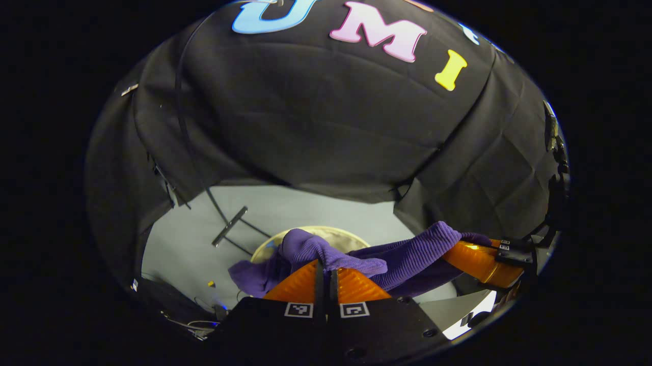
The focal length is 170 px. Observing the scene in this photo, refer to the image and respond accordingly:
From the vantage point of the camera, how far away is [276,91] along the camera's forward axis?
0.508 meters

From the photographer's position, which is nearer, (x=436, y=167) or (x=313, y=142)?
(x=313, y=142)

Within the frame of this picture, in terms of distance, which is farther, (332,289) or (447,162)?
(447,162)

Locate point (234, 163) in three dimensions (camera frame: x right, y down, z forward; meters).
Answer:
(-0.509, -0.140, 0.800)

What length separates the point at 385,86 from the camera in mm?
537

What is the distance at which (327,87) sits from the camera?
531 mm

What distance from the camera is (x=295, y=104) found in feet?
1.914

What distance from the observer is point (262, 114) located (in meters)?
0.590

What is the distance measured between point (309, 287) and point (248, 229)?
847mm

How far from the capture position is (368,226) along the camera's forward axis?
1.080 m

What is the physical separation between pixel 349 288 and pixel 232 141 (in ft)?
2.709

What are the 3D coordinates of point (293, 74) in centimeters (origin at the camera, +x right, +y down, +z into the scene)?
(-11.9, -45.6, 45.4)

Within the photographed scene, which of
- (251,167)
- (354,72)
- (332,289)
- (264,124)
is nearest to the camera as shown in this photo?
(332,289)

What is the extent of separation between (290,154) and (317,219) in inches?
19.07

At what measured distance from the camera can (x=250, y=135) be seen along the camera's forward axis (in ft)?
2.209

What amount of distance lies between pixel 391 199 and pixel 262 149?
1115 mm

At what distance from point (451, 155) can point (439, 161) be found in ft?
0.375

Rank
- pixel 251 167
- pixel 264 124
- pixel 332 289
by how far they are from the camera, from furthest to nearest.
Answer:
pixel 251 167, pixel 264 124, pixel 332 289

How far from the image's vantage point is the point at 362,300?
2.91 inches

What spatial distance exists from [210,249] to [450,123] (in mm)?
1587

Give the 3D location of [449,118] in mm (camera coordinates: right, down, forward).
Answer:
(732, -451, 680)

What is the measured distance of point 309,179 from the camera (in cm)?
100.6
